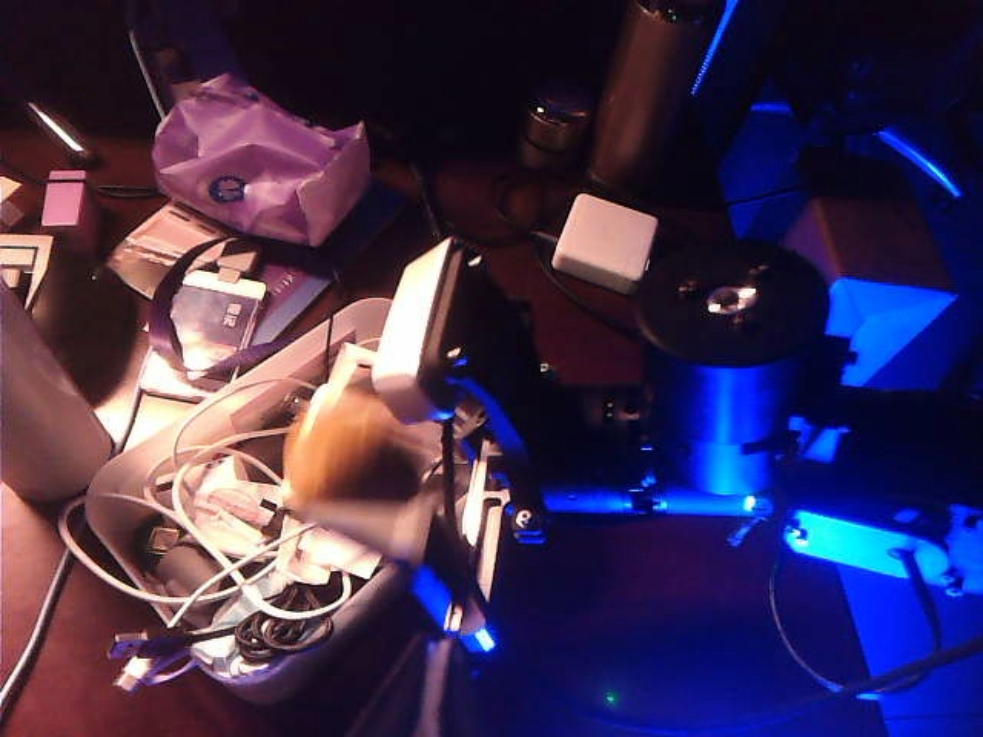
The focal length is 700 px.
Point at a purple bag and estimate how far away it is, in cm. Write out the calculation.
Position in the image: (281, 177)
Edge pixels: (236, 228), (280, 108)
Span in pixels = sqrt((280 - 236)^2 + (228 - 108)^2) = 128 px
True span ≈ 9.7 cm
Distance from the camera = focal length * true span / span in pixels = 700 * 9.7 / 128 = 53.0 cm
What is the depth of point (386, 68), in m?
0.724
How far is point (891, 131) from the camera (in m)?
1.979
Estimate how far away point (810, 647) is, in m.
0.471
